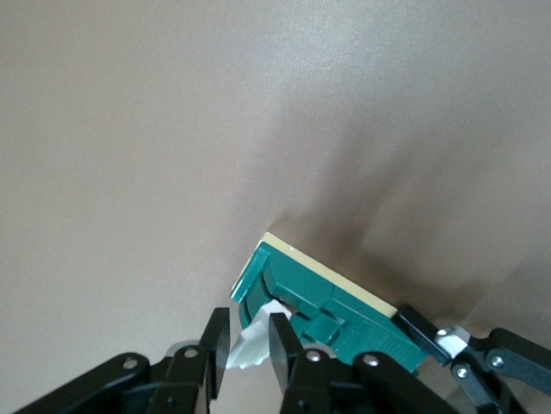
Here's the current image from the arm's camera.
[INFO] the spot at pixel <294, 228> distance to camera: 0.22m.
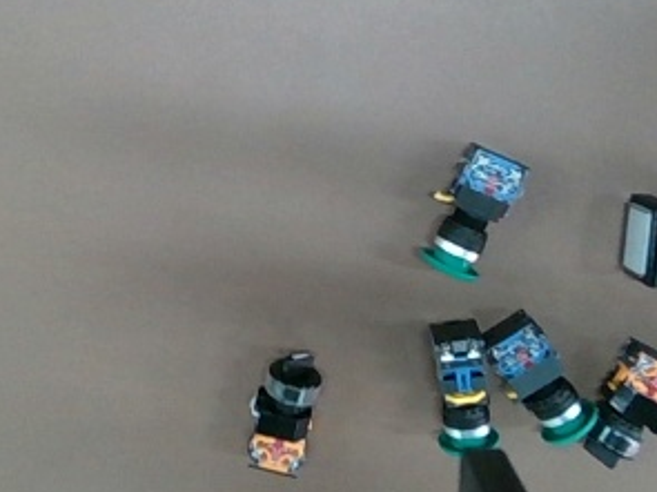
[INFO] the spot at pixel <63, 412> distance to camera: 0.59m.
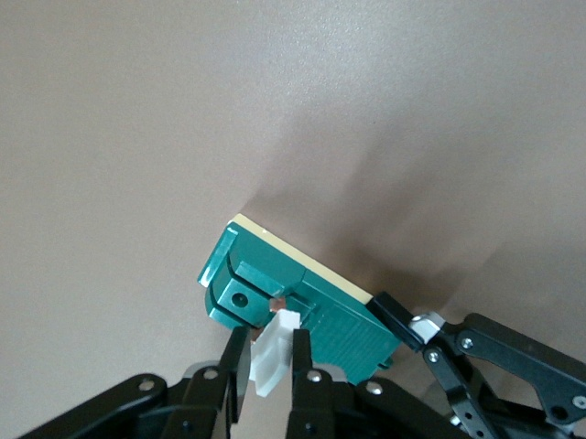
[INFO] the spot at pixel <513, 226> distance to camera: 0.20m.
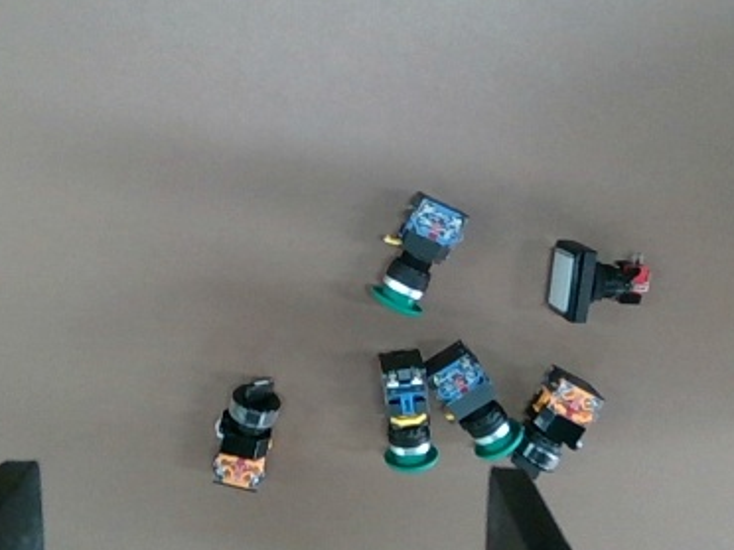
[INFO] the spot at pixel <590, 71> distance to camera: 0.51m.
